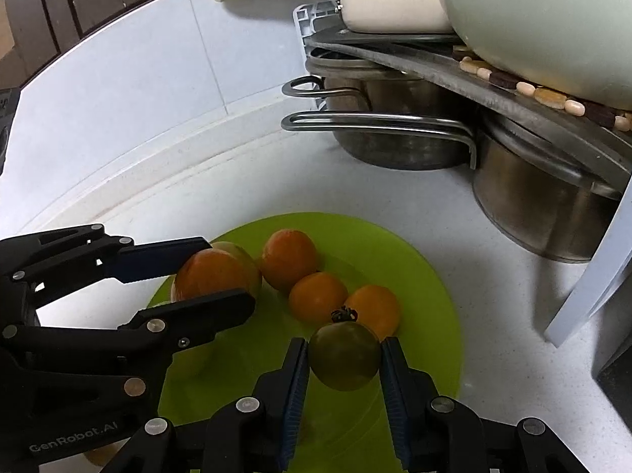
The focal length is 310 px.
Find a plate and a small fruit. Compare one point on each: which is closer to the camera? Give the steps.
Plate: pixel (343, 471), depth: about 12.6 cm
Small fruit: pixel (318, 294), depth: about 17.7 cm
Compare the depths: 12.6 < 17.7
Answer: plate
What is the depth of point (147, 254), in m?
0.131
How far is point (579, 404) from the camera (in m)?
0.130
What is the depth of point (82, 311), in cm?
24.0
